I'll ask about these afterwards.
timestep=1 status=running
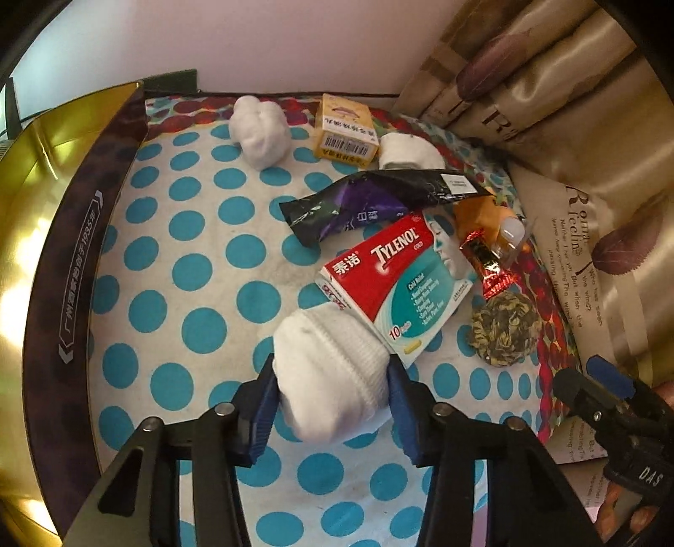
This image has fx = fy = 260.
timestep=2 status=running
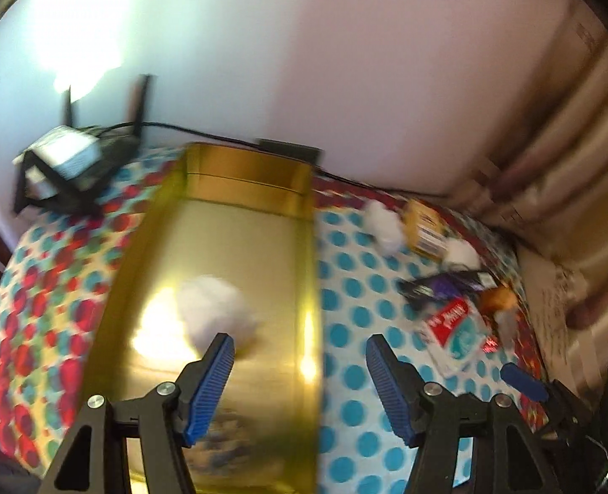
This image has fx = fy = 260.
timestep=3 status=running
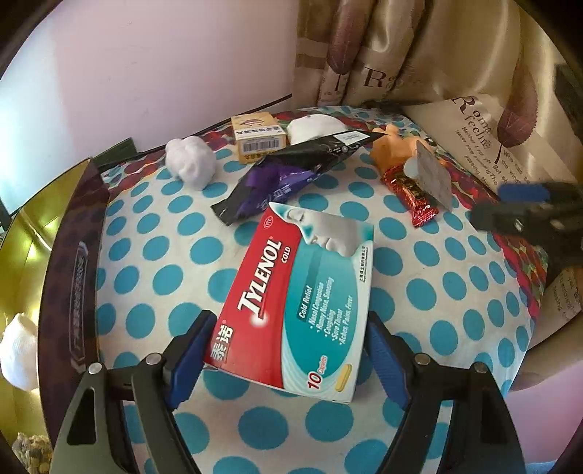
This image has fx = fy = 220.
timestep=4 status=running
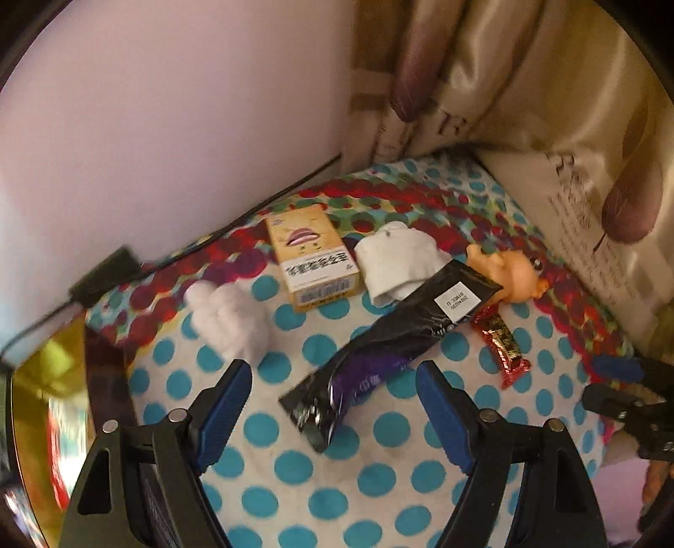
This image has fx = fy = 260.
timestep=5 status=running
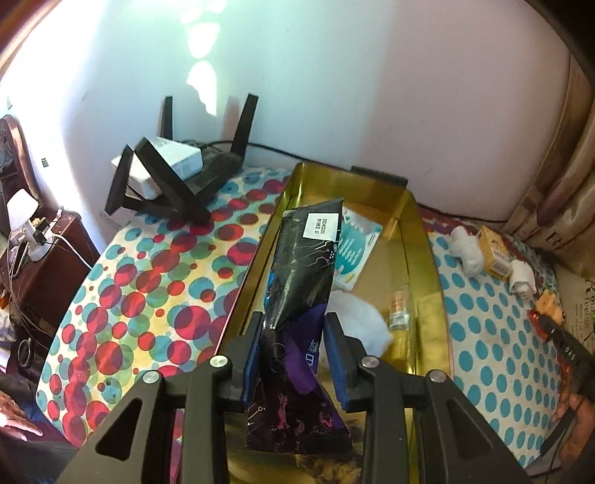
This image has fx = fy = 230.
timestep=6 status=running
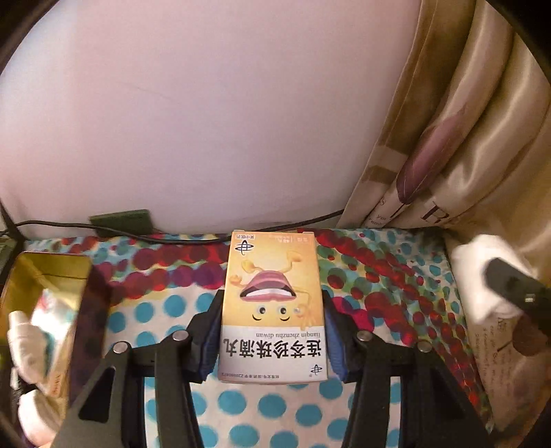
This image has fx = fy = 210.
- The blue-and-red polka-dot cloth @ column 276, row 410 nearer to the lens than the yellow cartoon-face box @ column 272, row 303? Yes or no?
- no
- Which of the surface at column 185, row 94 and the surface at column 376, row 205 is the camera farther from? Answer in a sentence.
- Looking at the surface at column 185, row 94 and the surface at column 376, row 205, the one further back is the surface at column 376, row 205.
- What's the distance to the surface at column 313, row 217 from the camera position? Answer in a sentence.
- From where the picture was taken, the surface at column 313, row 217 is about 29.2 cm away.
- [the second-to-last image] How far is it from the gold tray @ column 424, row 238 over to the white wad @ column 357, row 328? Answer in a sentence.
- From the gold tray @ column 424, row 238 to the white wad @ column 357, row 328 it is 12.7 cm.
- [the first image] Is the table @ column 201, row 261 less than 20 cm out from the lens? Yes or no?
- yes
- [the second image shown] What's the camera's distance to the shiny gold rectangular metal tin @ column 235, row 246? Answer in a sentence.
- The picture puts the shiny gold rectangular metal tin @ column 235, row 246 at a depth of 25.5 cm.
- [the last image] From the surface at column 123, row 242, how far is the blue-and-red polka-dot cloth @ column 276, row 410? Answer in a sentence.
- The surface at column 123, row 242 and the blue-and-red polka-dot cloth @ column 276, row 410 sit about 25.7 cm from each other.
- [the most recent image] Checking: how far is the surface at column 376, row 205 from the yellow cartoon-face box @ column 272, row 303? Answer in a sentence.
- Measured in 3D, the distance from the surface at column 376, row 205 to the yellow cartoon-face box @ column 272, row 303 is 25.2 cm.
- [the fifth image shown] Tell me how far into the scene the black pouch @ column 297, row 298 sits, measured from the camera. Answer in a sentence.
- The black pouch @ column 297, row 298 is at a depth of 11.3 cm.
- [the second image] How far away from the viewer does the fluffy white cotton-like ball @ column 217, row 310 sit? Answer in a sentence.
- The picture puts the fluffy white cotton-like ball @ column 217, row 310 at a depth of 16.2 cm.
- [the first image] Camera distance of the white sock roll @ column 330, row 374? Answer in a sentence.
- The white sock roll @ column 330, row 374 is at a depth of 9.2 cm.
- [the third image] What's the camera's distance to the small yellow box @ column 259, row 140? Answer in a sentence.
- The small yellow box @ column 259, row 140 appears at a camera distance of 19.9 cm.
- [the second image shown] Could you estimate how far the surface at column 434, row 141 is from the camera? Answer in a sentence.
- The depth at the surface at column 434, row 141 is 36.4 cm.
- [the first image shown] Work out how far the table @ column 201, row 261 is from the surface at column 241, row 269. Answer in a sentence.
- The direct distance between the table @ column 201, row 261 and the surface at column 241, row 269 works out to 2.4 cm.
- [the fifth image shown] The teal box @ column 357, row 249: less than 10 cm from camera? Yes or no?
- no
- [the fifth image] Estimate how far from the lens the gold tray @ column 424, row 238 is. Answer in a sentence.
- Measured from the camera, the gold tray @ column 424, row 238 is 20.1 cm away.
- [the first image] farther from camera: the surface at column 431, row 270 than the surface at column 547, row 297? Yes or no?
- no
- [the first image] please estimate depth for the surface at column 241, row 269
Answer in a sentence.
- The surface at column 241, row 269 lies at roughly 13.9 cm from the camera.
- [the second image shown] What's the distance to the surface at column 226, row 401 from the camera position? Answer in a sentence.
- The distance from the camera to the surface at column 226, row 401 is 16.3 cm.
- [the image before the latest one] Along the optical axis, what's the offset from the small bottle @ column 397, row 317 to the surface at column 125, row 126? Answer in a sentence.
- Relative to the small bottle @ column 397, row 317, the surface at column 125, row 126 is further back by 13.9 cm.
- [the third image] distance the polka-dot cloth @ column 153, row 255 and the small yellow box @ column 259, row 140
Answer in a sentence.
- The polka-dot cloth @ column 153, row 255 and the small yellow box @ column 259, row 140 are 14.3 cm apart.
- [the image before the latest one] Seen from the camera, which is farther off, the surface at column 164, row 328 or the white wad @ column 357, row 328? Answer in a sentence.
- Between the white wad @ column 357, row 328 and the surface at column 164, row 328, the one that lies farther from the camera is the surface at column 164, row 328.
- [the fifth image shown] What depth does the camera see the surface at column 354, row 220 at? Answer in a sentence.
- The estimated depth of the surface at column 354, row 220 from the camera is 24.3 cm.
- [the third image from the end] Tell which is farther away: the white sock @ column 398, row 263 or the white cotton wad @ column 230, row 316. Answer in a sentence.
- Between the white sock @ column 398, row 263 and the white cotton wad @ column 230, row 316, the object deeper in the scene is the white sock.
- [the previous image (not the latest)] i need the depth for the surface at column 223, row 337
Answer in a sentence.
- The camera is separated from the surface at column 223, row 337 by 12.0 cm.
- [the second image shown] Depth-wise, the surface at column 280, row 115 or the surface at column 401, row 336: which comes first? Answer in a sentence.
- Comparing the surface at column 280, row 115 with the surface at column 401, row 336, the nearer to the camera is the surface at column 401, row 336.
